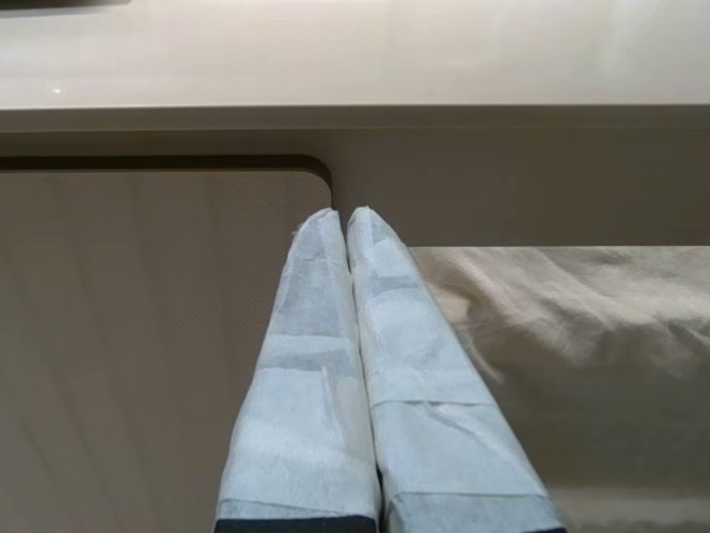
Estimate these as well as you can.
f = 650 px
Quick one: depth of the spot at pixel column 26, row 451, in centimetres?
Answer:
53.1 centimetres.
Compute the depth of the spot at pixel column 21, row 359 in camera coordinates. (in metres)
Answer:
The depth is 0.449 metres.
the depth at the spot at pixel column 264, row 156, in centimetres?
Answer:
Estimated at 35.5 centimetres.
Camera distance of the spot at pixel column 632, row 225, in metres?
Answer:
I'd estimate 0.415 metres.
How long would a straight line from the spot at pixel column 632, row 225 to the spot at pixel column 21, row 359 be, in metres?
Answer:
About 0.422 metres, straight-line.
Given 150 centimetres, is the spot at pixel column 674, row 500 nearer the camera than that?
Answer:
Yes.
